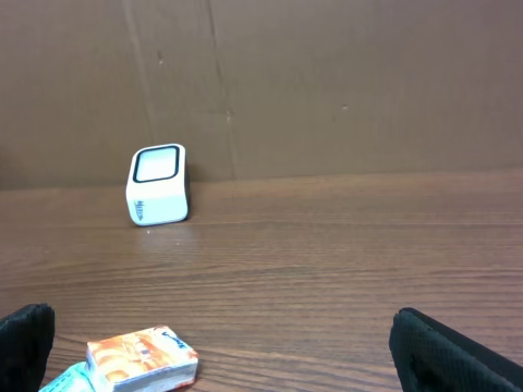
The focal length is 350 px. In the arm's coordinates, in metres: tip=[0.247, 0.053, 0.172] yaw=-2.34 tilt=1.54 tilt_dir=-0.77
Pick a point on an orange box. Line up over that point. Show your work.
Orange box: at (143, 360)
Going straight down, the gripper lands: below the picture
Offset right in the picture ≈ -0.082 m
Offset up in the picture ≈ 0.112 m
Picture right, in the arm's axes = (cos(yaw), sin(yaw)) = (cos(-2.34), sin(-2.34)) = (-0.696, -0.718)
Picture up, in the arm's axes = (-sin(yaw), cos(yaw)) = (0.718, -0.696)
Move = offset right × picture right + offset up × picture up = -0.082 × (-0.696, -0.718) + 0.112 × (0.718, -0.696) = (0.137, -0.019) m
Target = tip + move = (0.247, 0.053) + (0.137, -0.019) = (0.384, 0.034) m
Length of the move = √(0.137² + (-0.019)²) = 0.138 m
Already lined up (within 0.02 m)? 0.138 ≥ 0.02, so no
